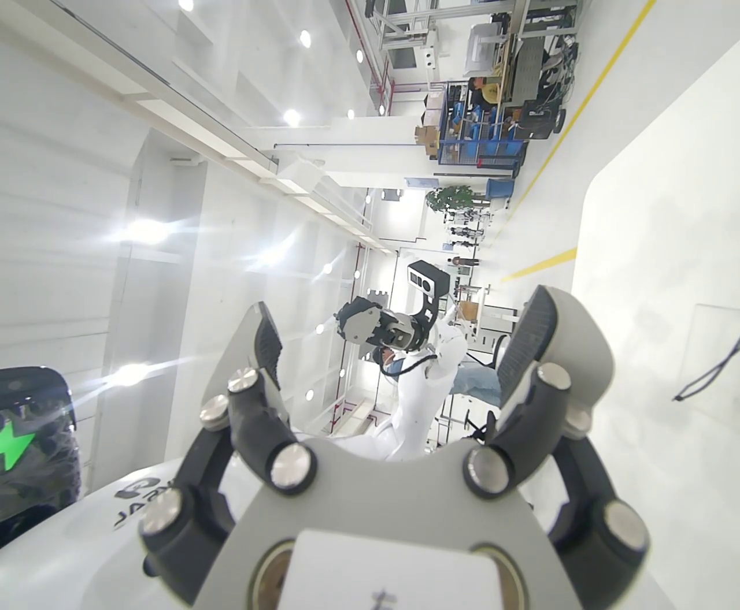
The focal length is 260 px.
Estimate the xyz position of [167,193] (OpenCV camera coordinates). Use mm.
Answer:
(-3503, -1423, 4007)

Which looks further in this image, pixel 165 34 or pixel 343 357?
pixel 343 357

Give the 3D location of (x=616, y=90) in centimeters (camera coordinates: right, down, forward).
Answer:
(168.3, -145.9, 193.1)

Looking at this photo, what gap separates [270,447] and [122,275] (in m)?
5.147

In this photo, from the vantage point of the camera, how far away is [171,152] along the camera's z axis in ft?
13.202

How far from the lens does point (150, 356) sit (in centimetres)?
398.6

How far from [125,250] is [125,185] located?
0.887 m

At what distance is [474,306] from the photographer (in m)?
2.914

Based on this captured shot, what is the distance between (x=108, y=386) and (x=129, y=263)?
5.632ft

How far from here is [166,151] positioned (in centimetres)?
396.2

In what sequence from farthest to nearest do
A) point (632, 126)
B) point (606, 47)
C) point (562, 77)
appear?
point (562, 77) → point (606, 47) → point (632, 126)

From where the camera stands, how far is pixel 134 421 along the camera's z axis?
3.796 metres

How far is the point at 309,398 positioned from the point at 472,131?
7007mm

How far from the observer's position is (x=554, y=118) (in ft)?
10.057

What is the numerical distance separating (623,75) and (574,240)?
1.189 meters

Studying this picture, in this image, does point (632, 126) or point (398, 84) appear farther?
point (398, 84)

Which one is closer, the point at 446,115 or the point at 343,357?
the point at 446,115

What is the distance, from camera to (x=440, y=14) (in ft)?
11.049

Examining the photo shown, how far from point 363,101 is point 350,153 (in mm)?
1760

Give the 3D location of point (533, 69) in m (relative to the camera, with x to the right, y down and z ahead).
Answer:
(1.773, -2.709, 3.226)

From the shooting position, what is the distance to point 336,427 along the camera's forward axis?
7.401 metres

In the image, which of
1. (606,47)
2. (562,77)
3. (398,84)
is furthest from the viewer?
(398,84)

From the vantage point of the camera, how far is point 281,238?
5.729m
